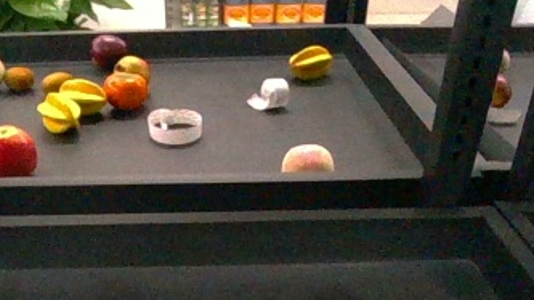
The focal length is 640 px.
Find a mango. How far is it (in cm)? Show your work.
Pixel: (310, 63)
Edge pixels: (292, 70), (331, 55)
Apparent span = √((331 − 292)² + (70 − 55)²) = 42 px
Physical span ≈ 8.7 cm
Distance = focal length × physical span ÷ apparent span = 640 × 8.7 ÷ 42 = 132.6 cm
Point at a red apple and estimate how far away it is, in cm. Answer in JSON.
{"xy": [7, 151], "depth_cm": 101.8}
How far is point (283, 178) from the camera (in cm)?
88.6
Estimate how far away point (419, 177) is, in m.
0.87
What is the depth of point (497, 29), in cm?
72.8
